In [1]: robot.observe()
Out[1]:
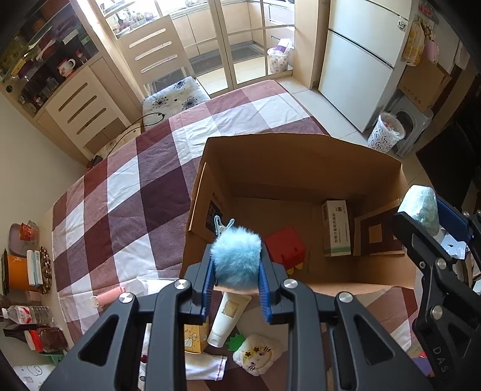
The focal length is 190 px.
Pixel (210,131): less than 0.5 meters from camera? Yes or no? yes
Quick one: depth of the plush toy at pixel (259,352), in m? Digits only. 0.210
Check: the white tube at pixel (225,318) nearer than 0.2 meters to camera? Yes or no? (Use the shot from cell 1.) no
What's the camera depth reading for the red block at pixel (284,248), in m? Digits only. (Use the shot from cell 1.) 0.251
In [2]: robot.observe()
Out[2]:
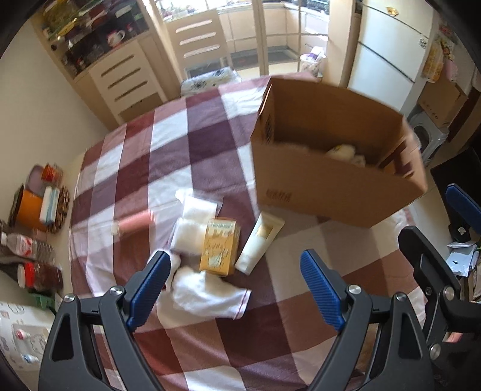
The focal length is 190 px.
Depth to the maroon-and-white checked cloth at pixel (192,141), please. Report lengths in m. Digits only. 0.420
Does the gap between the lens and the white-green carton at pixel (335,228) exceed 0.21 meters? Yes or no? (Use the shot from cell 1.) yes
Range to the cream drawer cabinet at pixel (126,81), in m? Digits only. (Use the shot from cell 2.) 0.800
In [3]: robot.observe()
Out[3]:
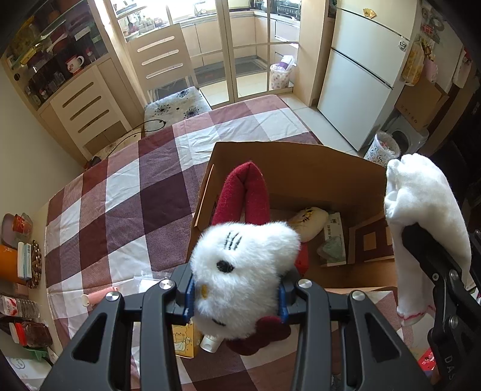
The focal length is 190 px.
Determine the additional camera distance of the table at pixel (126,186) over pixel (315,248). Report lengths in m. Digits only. 0.099
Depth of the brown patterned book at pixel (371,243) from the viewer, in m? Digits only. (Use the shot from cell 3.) 0.205
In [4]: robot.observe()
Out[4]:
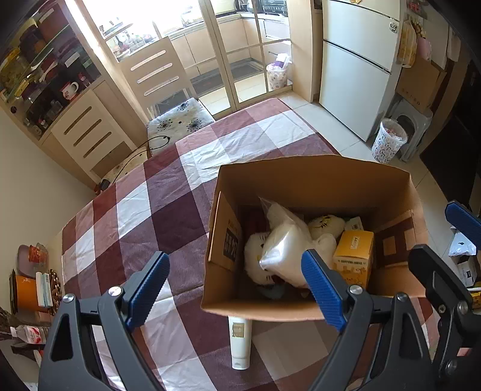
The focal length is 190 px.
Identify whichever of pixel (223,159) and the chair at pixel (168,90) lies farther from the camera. chair at pixel (168,90)
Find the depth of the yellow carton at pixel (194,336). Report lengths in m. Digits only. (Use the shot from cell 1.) 0.219
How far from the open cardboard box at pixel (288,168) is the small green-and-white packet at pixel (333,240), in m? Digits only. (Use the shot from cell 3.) 0.141
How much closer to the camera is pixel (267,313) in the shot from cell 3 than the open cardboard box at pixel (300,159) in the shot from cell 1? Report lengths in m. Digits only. 0.121
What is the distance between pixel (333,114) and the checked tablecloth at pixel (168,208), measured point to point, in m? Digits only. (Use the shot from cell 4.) 1.563
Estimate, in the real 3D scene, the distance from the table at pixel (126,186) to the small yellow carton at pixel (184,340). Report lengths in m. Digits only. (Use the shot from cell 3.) 0.352
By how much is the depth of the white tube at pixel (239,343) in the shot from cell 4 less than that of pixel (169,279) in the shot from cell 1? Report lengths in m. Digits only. 0.063
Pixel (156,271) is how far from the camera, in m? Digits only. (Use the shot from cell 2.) 0.095
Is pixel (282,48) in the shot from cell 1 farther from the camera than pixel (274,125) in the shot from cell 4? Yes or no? yes
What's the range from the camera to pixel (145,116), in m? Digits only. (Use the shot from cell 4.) 1.025
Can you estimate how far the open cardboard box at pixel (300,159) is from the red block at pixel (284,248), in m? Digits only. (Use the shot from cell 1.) 0.126
